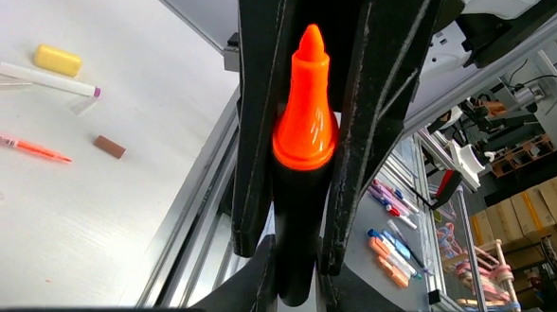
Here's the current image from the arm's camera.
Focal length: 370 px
claw tip to the white pen located at 41,78 distance (metres):
0.391
lateral gap to the slim glossy orange-red pen located at 7,141 (metres; positive means right):
-0.272
the slim glossy orange-red pen located at 7,141 distance from viewpoint (metres):
0.334
